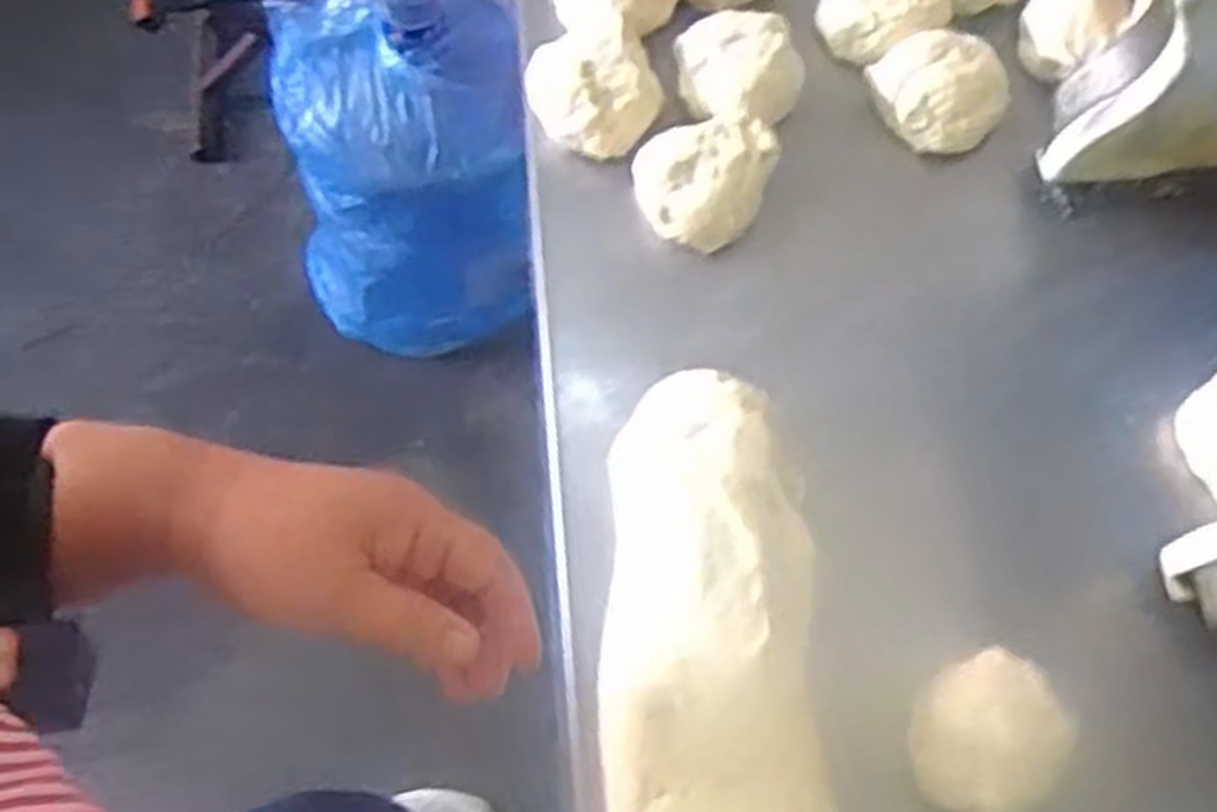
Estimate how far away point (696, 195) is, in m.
0.626
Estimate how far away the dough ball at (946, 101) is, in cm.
67.4
